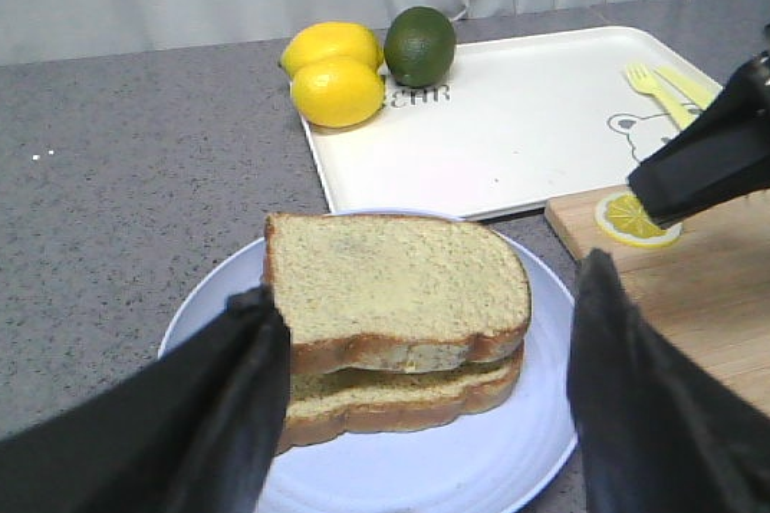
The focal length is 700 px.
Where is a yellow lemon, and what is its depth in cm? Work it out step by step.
Pixel: (338, 91)
Opposite edges: (292, 91), (384, 91)
Span in pixels = 384 - 292 = 92 px
Physical span ~ 7.6 cm
Distance from the camera = focal length * physical span / span in pixels = 700 * 7.6 / 92 = 57.8 cm
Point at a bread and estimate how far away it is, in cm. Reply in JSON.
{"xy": [382, 292], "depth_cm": 35.9}
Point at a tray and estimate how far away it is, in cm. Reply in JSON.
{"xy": [536, 118], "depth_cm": 61.8}
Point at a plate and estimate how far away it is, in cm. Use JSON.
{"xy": [457, 477], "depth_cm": 34.1}
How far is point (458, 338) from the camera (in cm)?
34.0
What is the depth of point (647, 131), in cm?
60.1
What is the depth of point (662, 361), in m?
0.089
